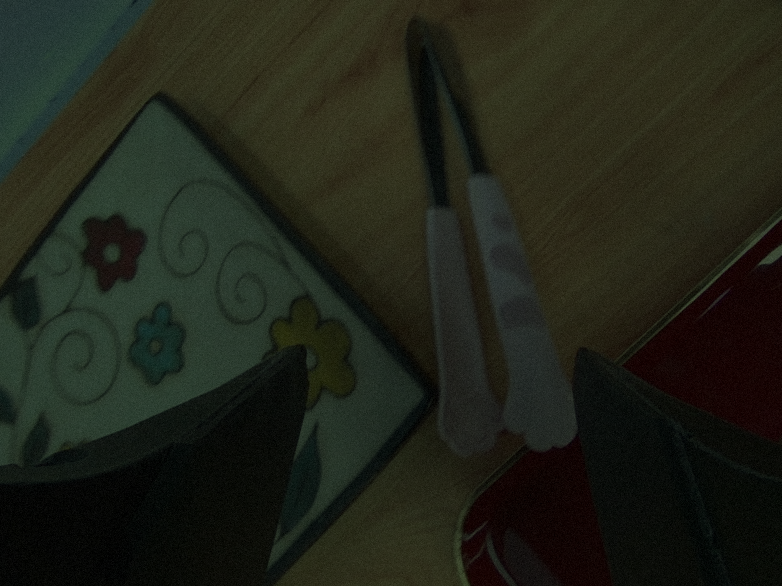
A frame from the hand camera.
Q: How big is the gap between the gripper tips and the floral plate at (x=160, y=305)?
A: 174 mm
